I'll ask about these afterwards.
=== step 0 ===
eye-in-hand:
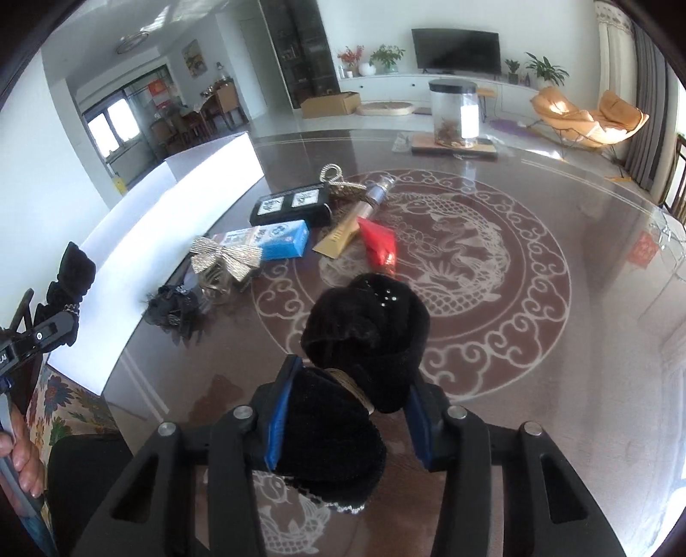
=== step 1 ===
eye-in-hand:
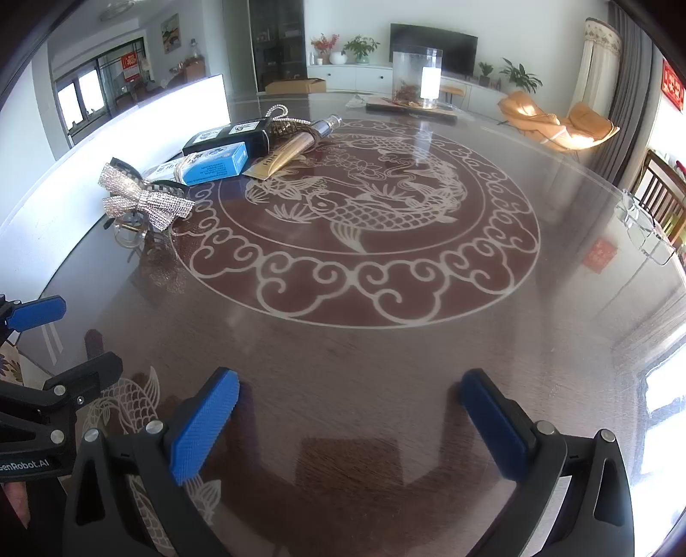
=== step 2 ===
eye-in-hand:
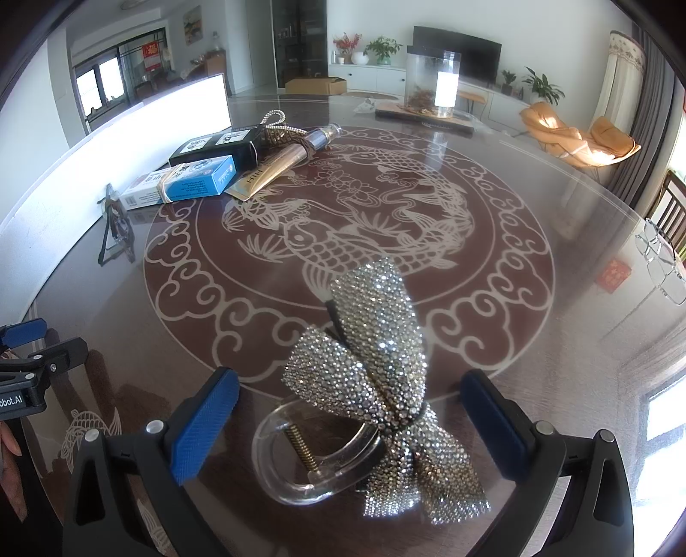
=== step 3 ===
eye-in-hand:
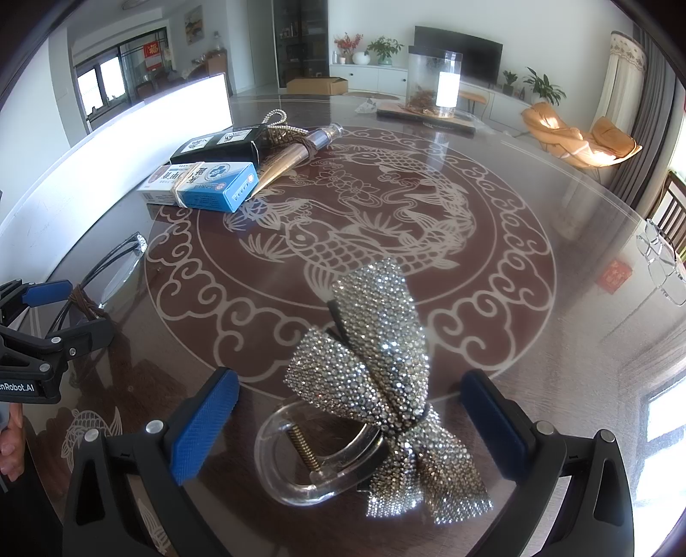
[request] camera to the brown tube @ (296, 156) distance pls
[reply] 22.3 cm.
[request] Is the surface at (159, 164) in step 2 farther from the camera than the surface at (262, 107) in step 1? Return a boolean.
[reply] False
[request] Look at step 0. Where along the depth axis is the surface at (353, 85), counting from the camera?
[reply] 234.0 cm.
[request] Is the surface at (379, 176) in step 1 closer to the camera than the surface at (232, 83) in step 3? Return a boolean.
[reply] True
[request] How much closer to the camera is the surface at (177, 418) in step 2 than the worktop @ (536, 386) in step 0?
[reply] 8.8 cm.
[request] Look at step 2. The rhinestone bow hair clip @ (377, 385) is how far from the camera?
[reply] 7.3 cm.
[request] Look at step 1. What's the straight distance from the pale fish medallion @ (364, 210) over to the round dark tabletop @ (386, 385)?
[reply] 12.8 cm.
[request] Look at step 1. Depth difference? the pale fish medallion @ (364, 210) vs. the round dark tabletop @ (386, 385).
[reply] 7.5 cm.
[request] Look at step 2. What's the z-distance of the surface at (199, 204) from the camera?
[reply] 20.5 cm.
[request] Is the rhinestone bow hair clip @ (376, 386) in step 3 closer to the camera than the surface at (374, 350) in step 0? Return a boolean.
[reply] True
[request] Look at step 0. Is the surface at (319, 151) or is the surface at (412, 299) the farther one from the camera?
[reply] The surface at (319, 151).
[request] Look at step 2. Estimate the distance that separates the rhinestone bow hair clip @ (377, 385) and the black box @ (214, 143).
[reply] 27.1 cm.
